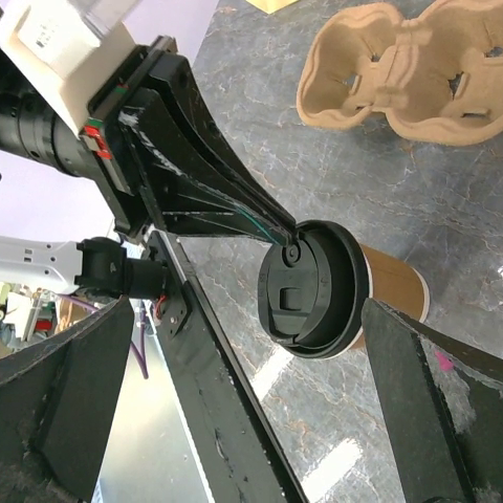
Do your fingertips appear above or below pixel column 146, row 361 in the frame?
The fingertips appear above pixel column 146, row 361 in the frame.
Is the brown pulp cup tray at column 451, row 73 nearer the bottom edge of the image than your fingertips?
No.
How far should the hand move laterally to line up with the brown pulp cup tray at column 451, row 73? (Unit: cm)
15.3 cm right to line up with the brown pulp cup tray at column 451, row 73.
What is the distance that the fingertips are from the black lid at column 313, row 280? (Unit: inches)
Looks like 4.0 in.
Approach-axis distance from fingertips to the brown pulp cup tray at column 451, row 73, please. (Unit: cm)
About 21.9 cm.
